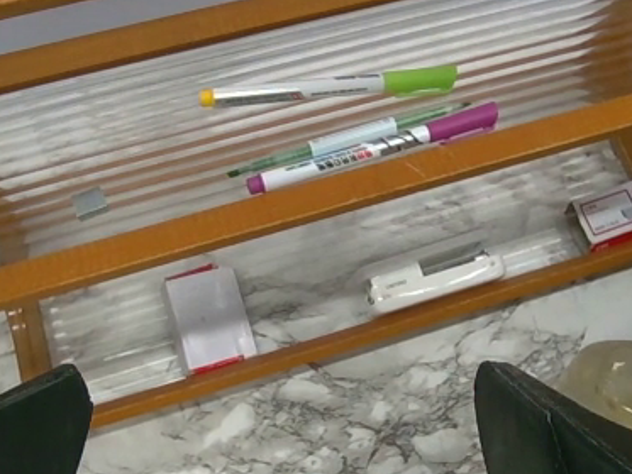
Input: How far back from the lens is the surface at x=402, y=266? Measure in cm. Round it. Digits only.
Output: 47
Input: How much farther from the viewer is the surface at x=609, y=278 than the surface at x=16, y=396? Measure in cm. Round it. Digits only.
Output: 39
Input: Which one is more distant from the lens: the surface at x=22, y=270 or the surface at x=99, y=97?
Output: surface at x=99, y=97
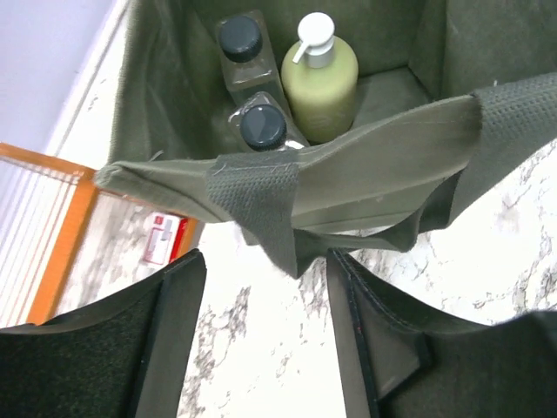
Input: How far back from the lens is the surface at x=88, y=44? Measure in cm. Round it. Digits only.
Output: 52
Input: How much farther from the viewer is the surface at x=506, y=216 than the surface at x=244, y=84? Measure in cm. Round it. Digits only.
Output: 10
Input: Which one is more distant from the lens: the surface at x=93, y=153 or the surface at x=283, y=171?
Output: surface at x=93, y=153
